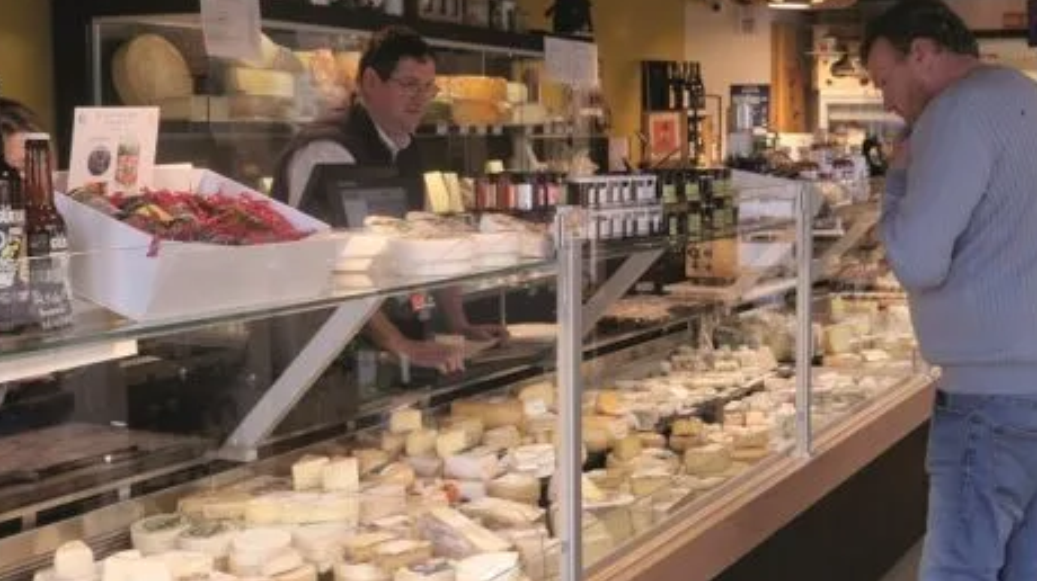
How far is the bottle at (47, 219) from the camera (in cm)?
138.0
